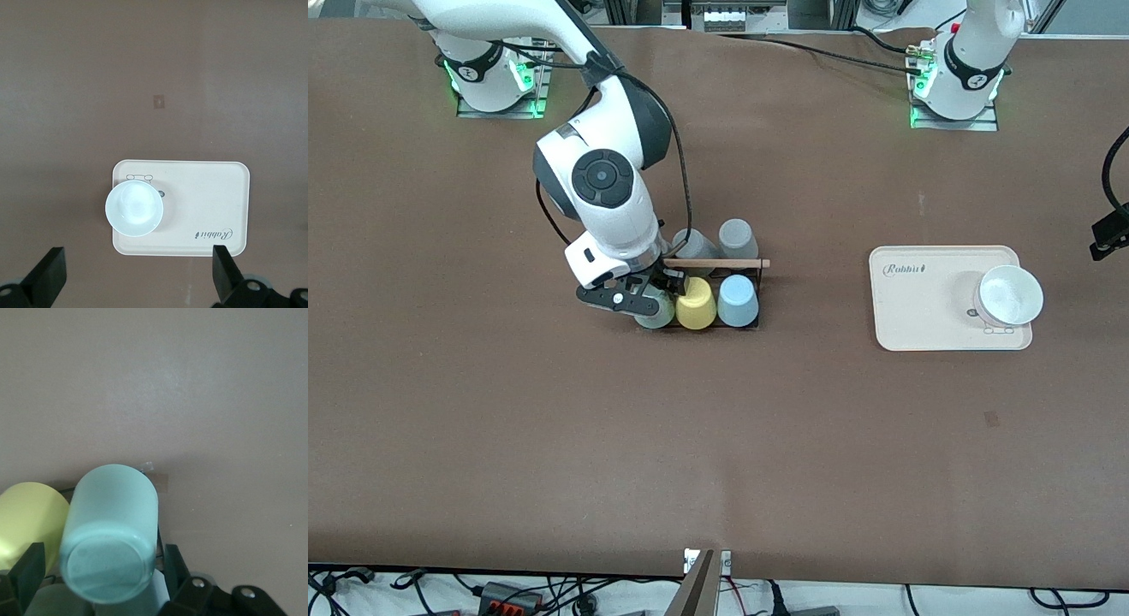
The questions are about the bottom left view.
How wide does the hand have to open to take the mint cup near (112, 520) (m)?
About 0.056 m.
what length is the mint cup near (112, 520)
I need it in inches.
About 3.9 in.
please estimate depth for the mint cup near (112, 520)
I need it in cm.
About 14.0 cm.
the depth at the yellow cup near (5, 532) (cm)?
About 14.7 cm.
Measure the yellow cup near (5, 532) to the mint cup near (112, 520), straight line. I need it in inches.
About 2.6 in.
